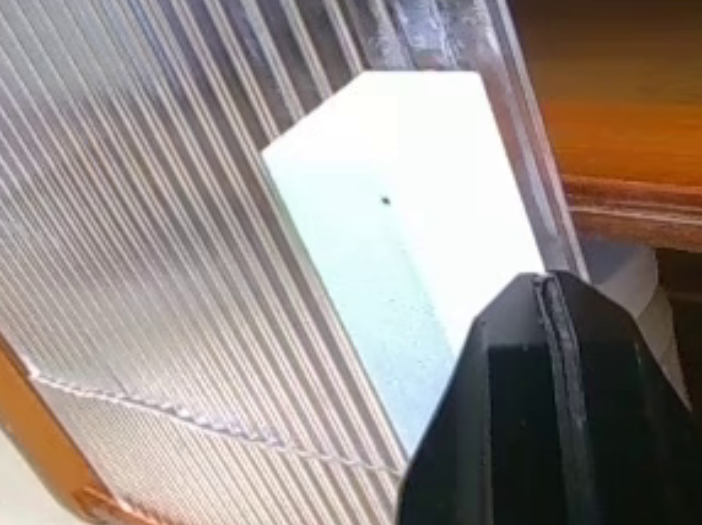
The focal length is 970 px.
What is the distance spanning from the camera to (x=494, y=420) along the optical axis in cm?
8.1

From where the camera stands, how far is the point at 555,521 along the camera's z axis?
0.072m

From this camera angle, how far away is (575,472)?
2.97 inches

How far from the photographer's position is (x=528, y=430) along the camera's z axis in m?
0.080

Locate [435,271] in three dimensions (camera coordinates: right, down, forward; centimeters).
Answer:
(1.0, 0.1, 10.6)

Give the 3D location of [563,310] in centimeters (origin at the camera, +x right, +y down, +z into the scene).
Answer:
(2.3, 0.5, 10.1)

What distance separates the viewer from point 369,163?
0.102 metres

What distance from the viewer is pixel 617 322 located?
0.316 ft

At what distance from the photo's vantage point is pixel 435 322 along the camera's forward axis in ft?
0.355

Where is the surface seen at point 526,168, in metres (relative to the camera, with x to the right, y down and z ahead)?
(0.020, -0.011, 0.110)

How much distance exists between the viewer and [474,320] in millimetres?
101

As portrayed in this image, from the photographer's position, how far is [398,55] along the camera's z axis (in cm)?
11.7
